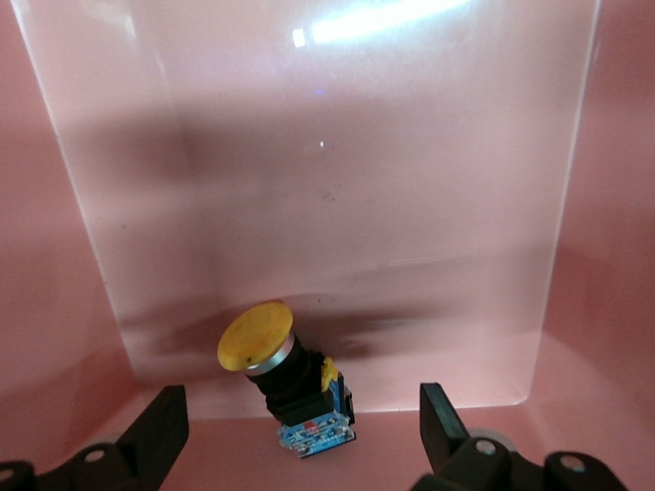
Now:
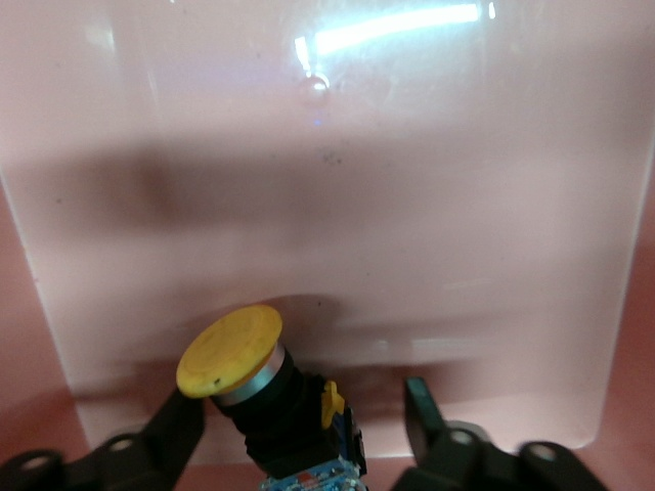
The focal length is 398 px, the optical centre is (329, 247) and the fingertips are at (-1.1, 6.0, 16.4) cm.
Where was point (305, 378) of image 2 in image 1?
[309, 355]
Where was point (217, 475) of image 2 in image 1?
[244, 425]
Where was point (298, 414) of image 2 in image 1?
[304, 381]
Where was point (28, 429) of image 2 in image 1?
[86, 387]
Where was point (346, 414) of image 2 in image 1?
[339, 381]
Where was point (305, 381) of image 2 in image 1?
[309, 357]
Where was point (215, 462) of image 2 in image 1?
[242, 416]
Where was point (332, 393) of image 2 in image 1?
[328, 365]
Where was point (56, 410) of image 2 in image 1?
[113, 368]
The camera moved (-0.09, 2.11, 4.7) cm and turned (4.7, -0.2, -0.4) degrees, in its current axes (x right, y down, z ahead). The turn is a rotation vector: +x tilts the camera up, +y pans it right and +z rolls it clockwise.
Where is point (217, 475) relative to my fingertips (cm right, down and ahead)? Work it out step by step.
Match in image 1: (244, 425)
Lens distortion: small, but the shift is too small to rely on once the turn is undone
Depth ≈ 17.3 cm
Right of the camera ≈ -4.9 cm
Down from the camera ≈ 10.1 cm
Offset = (right, down, depth) - fingertips = (-4.9, 10.1, 17.3) - (-1.1, 6.0, 16.4) = (-3.8, 4.1, 0.9) cm
If I closed now, would that point be between the fingertips? no
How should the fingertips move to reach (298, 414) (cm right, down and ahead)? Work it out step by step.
Match in image 1: (304, 381)
Lens distortion: small
Corrected for the turn = (304, 381) rotated by (-4.7, 0.2, 0.4) degrees = (304, 418)
Shift in x = 304 - 298 = 6 px, too small to triangulate
Depth ≈ 13.6 cm
Right of the camera = (x - centre x) · depth / focal length = (298 - 329) · 13.6 / 398 = -1.1 cm
Down from the camera = (y - centre y) · depth / focal length = (414 - 247) · 13.6 / 398 = 5.7 cm
Offset = (right, down, depth) - fingertips = (-1.1, 5.7, 13.6) - (-1.1, 6.0, 16.4) = (0.0, -0.3, -2.8) cm
If I closed now, would that point be between the fingertips? maybe
